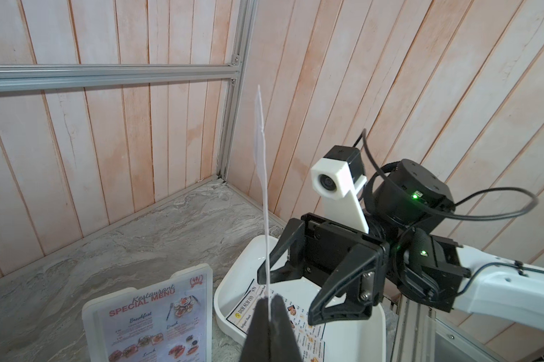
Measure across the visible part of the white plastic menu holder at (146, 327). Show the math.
Real span ≈ 18.1 cm
Opposite edges: (83, 321), (211, 321)
Span in pixels = 211 - 83 = 128 px
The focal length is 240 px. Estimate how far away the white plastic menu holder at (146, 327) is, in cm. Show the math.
Distance from the camera = focal length * real span / span in pixels = 240 * 18.1 / 128 = 33.9 cm
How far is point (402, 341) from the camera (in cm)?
57.4
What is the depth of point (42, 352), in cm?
40.4
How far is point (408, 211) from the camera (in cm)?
26.5
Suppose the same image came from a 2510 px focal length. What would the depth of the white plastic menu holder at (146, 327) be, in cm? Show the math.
Distance from the camera = focal length * real span / span in pixels = 2510 * 18.1 / 128 = 354.9 cm
